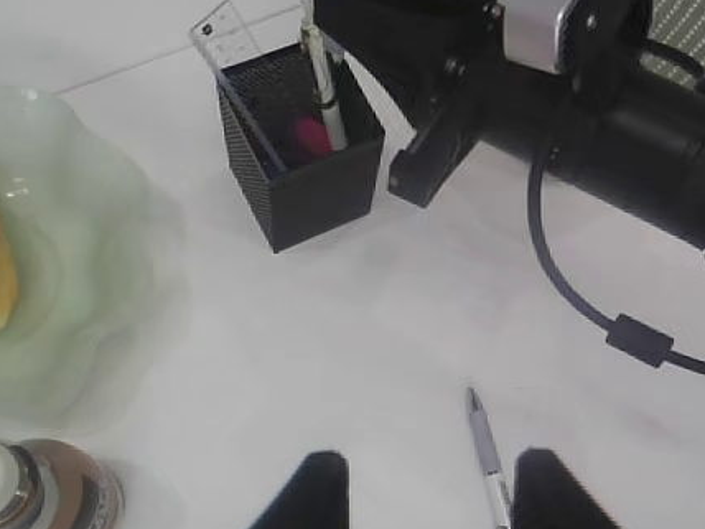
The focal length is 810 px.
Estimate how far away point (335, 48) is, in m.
0.458
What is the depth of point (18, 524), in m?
0.346
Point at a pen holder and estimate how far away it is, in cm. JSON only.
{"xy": [302, 200], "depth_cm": 47.5}
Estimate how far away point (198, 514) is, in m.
0.473
